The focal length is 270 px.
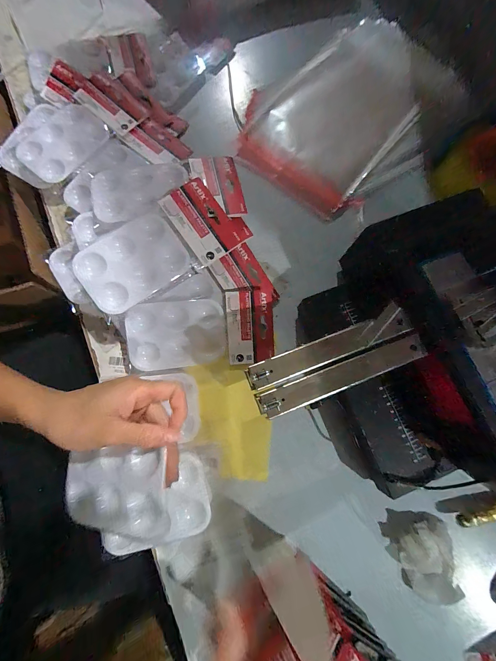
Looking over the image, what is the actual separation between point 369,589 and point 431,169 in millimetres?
615

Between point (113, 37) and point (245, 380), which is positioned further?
point (113, 37)

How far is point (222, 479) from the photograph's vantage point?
1.130 ft

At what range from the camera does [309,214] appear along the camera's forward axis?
0.435m

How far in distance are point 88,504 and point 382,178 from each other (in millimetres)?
587

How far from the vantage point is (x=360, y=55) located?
0.498 m

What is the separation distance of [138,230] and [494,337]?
401mm

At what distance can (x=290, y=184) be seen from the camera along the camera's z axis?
444 mm

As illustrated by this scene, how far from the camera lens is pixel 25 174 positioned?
15.68 inches

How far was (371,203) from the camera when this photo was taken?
434 millimetres

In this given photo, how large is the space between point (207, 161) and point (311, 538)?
20.80 inches

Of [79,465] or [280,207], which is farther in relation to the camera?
[280,207]

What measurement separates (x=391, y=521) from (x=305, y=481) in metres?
0.118

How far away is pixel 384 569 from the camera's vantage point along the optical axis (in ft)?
1.100

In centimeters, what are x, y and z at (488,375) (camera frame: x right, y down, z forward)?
(24.0, 4.6, 27.3)

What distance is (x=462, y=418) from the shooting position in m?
0.291

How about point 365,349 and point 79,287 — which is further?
point 79,287

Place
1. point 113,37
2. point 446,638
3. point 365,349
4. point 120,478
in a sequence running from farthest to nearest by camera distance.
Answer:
1. point 113,37
2. point 446,638
3. point 365,349
4. point 120,478

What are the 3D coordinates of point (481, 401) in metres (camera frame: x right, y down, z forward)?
(0.238, 0.073, 0.279)

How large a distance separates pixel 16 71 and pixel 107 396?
605mm

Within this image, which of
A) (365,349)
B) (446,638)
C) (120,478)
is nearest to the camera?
(120,478)

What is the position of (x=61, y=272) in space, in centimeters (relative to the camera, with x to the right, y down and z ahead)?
(-25.3, -7.8, 36.0)

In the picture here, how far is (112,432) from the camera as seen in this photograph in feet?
0.692
